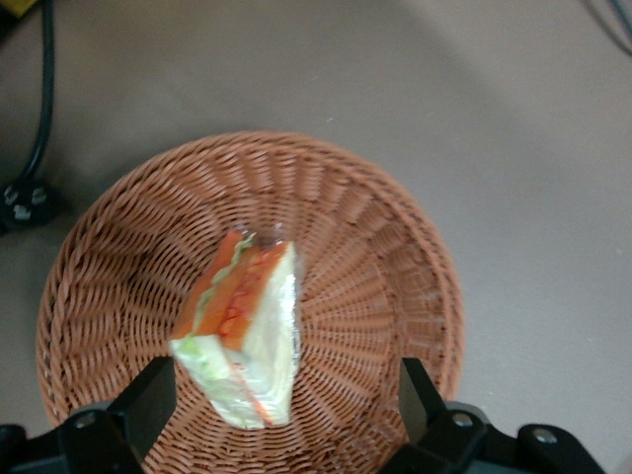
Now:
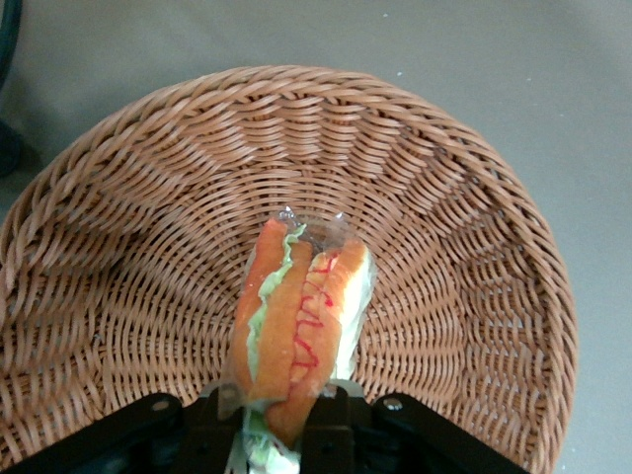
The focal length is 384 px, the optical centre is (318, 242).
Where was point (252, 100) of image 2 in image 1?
[217, 158]
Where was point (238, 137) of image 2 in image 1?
[212, 180]
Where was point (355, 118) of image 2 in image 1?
[291, 162]
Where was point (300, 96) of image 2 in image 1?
[250, 152]
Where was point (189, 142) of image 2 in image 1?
[177, 188]
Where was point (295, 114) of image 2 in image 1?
[249, 163]
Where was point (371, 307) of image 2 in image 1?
[317, 294]
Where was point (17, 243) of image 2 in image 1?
[69, 266]
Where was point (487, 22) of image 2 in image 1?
[393, 75]
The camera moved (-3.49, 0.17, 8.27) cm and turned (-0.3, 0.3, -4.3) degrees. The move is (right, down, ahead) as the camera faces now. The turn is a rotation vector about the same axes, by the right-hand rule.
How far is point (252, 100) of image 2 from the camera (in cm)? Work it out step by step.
Match in image 1: (217, 158)
Lens distortion: small
With the camera's turn undone = (217, 158) rotated by (0.3, -0.3, 4.3) degrees = (221, 148)
Disparity in y = 148 - 100 = 48 px
Pixels from centre = 148 - 242 = -94 px
Depth = (focal length · move down - pixels from centre · move ahead) / disparity = (384 · 0.17 - (-94) · 8.27) / 48 = (65.28 - (-777.38)) / 48 = 842.66 / 48 = 17.6 cm
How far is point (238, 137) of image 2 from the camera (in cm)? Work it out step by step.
Match in image 1: (212, 180)
Lens distortion: small
With the camera's turn undone = (212, 180) rotated by (0.3, -0.3, 4.3) degrees = (215, 170)
Disparity in y = 170 - 137 = 33 px
Pixels from centre = 170 - 242 = -72 px
Depth = (focal length · move down - pixels from centre · move ahead) / disparity = (384 · 0.17 - (-72) · 8.27) / 33 = (65.28 - (-595.44)) / 33 = 660.72 / 33 = 20.0 cm
